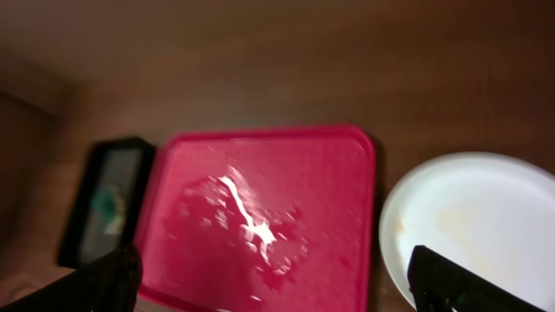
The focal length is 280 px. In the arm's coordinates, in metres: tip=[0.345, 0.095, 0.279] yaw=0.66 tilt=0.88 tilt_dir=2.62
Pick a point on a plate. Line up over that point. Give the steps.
Plate: at (469, 207)
Spot straight below the gripper: (375, 261)
Error right in the picture ≈ 0.109 m
Error up in the picture ≈ 0.057 m
Picture right, in the arm's axes = (cos(yaw), sin(yaw)) = (cos(0.66), sin(0.66)) = (0.790, 0.613)
Picture up, in the arm's axes = (-sin(yaw), cos(yaw)) = (-0.613, 0.790)
Move = error right × picture right + error up × picture up = 0.109 × (0.790, 0.613) + 0.057 × (-0.613, 0.790) = (0.051, 0.112) m
Goal = tip + move = (0.345, 0.095) + (0.051, 0.112) = (0.396, 0.207) m
Length of the move = √(0.051² + 0.112²) = 0.123 m
Lined up before moving (within 0.02 m)? 0.123 ≥ 0.02, so no
